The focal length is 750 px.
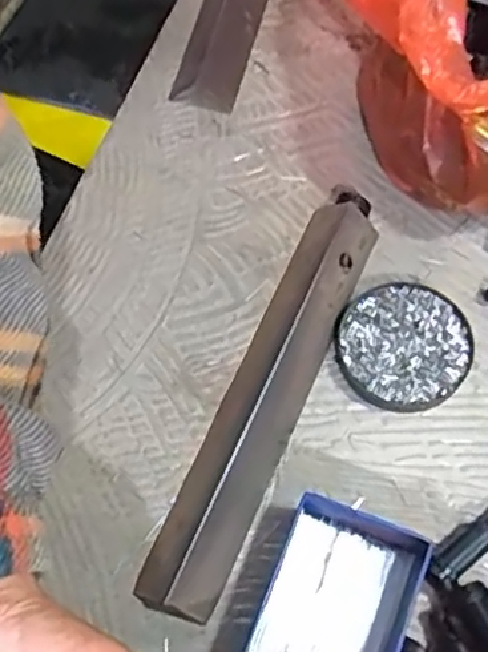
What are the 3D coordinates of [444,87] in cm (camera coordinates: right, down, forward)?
(11.4, -13.5, 43.7)

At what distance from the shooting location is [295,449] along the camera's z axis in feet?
1.53

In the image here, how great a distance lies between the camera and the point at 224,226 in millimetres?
541

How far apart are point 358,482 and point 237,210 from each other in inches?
8.43

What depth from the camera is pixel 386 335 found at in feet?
1.61

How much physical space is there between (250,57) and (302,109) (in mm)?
65

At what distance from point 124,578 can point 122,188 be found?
0.28 m

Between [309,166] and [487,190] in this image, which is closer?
[487,190]

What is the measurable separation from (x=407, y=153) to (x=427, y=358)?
15.1 cm

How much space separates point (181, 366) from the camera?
1.621ft

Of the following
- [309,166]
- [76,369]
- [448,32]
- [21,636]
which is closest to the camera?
[21,636]

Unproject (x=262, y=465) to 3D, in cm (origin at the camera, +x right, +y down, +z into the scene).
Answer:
(1.1, 8.6, 45.8)

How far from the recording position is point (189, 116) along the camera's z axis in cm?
58.9

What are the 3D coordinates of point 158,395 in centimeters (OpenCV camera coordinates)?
(-5.5, 4.5, 48.4)

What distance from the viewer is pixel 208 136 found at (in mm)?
582

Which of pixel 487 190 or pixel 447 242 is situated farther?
pixel 447 242

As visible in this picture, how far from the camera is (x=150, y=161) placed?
570 mm

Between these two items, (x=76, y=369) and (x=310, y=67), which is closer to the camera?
(x=76, y=369)

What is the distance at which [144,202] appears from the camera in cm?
55.3

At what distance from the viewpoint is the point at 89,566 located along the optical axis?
438 mm

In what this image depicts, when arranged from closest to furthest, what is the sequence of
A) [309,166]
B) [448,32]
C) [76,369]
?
[448,32]
[76,369]
[309,166]

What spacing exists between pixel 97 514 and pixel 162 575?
60mm

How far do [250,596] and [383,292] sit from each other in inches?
8.39
